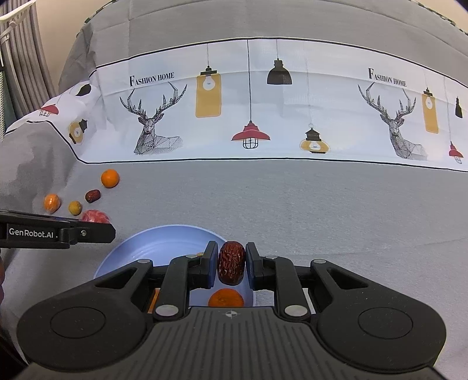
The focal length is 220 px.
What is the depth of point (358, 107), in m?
0.425
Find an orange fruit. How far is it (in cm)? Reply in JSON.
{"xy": [226, 297], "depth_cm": 20.4}
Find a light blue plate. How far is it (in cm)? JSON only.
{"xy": [163, 243], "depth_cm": 27.9}
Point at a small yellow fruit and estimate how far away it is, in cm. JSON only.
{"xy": [75, 207], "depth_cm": 33.3}
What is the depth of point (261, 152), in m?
0.429
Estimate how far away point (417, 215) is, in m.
0.276
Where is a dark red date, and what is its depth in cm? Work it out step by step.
Location: (231, 259)
Edge pixels: (228, 285), (234, 241)
Apparent size = √((234 − 228)² + (285 − 241)²) = 44 px
Physical size ≈ 2.7 cm
Distance = focal length × physical size ÷ apparent size = 220 × 2.7 ÷ 44 = 13.5 cm
